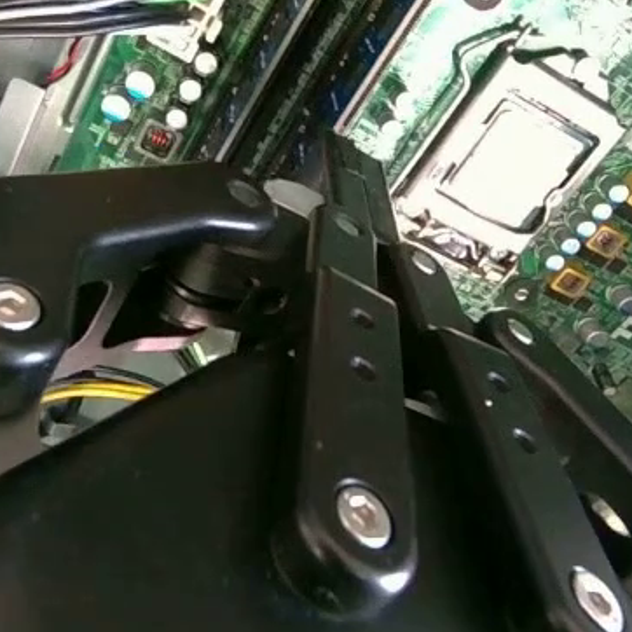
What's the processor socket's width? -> 5.5 centimeters
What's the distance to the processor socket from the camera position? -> Around 20.1 centimeters.
